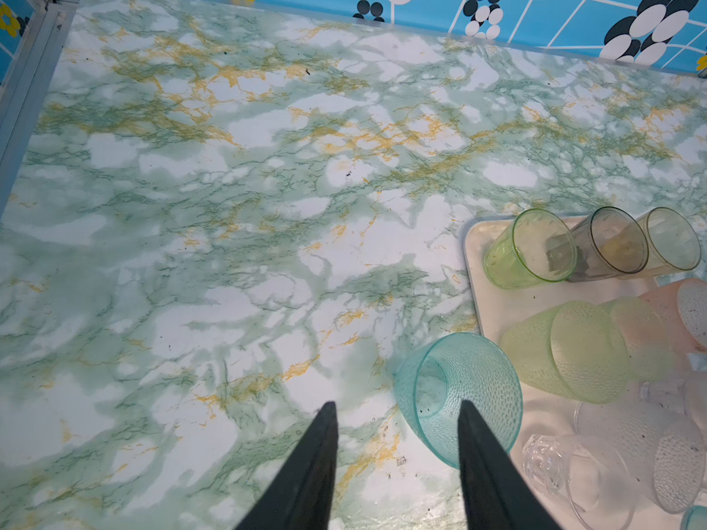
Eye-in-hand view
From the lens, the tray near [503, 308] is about 35.1 centimetres away.
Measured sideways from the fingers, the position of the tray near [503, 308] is 12.9 centimetres to the right.
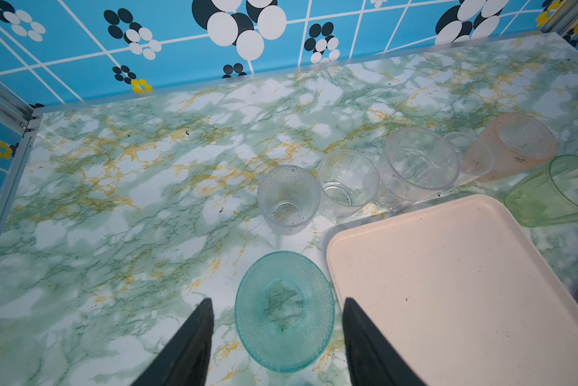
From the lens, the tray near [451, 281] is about 28.2 centimetres away.
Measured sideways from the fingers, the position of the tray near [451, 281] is 22.6 centimetres to the right.
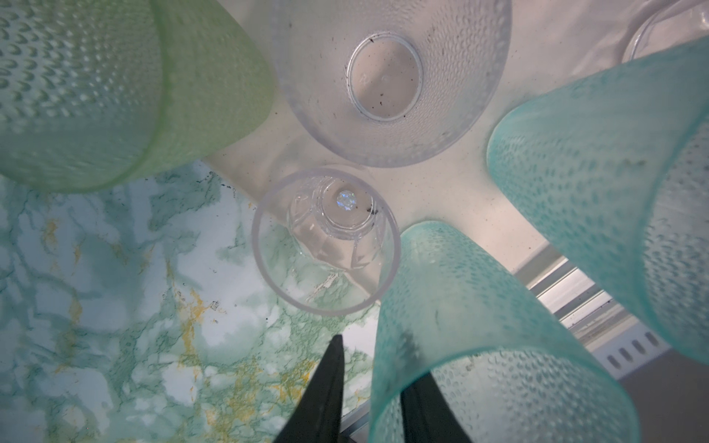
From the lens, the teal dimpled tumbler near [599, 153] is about 6.7 centimetres away.
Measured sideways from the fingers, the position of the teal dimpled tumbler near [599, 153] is 6.3 centimetres to the right.
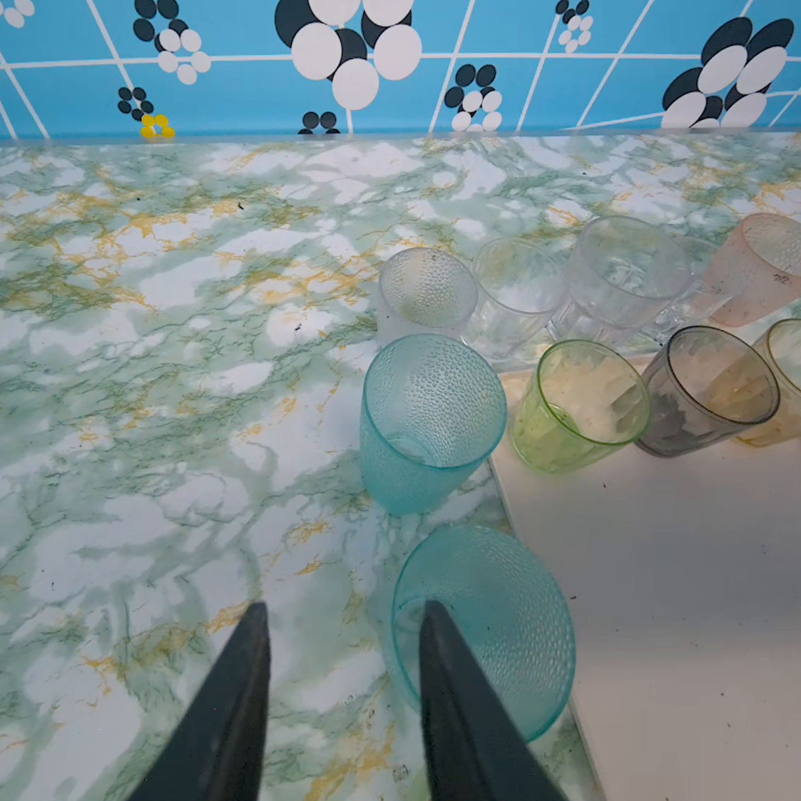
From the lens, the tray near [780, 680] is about 30.0 centimetres away.
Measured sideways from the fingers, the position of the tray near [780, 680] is 27.6 centimetres to the right.
